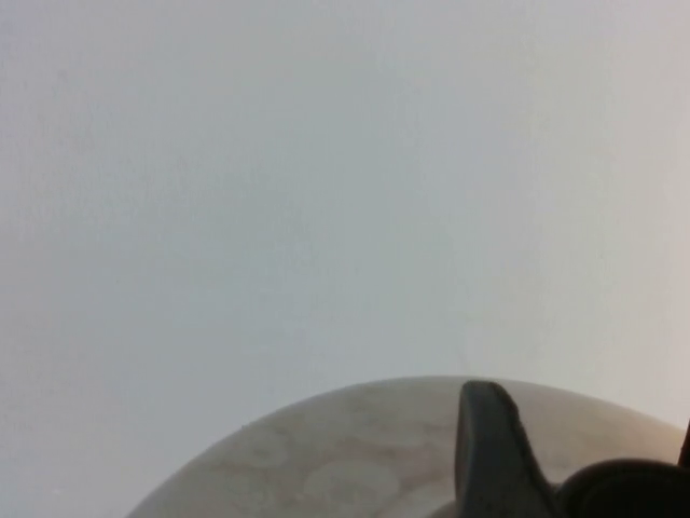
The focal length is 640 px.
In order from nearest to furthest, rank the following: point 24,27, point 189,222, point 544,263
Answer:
point 24,27, point 189,222, point 544,263

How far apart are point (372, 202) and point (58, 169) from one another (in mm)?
194

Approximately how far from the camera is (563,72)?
1.501ft

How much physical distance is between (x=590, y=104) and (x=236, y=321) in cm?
29.9

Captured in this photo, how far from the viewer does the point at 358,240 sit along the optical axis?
445 millimetres

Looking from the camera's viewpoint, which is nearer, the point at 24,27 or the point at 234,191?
the point at 24,27

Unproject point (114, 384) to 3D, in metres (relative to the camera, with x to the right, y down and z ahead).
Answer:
(-0.141, 0.075, 0.395)

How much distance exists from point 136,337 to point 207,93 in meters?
0.151

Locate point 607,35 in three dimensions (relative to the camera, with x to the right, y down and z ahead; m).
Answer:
(0.183, -0.159, 0.457)

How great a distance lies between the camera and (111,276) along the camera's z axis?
1.222 ft

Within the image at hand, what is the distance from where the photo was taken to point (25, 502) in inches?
15.34

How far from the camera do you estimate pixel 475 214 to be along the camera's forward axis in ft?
1.564

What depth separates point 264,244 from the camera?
415 millimetres

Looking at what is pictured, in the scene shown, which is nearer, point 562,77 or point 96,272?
point 96,272

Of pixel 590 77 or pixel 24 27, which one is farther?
pixel 590 77

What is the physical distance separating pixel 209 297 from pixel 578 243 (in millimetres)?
302

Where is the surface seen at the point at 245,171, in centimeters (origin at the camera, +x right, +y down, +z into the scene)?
(-6.1, -5.5, 39.1)

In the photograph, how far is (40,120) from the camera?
331mm

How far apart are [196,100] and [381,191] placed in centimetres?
13.7

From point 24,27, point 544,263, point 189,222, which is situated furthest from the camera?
point 544,263

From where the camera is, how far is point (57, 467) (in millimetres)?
393

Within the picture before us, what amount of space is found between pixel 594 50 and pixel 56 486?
0.457 m

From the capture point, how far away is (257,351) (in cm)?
43.9
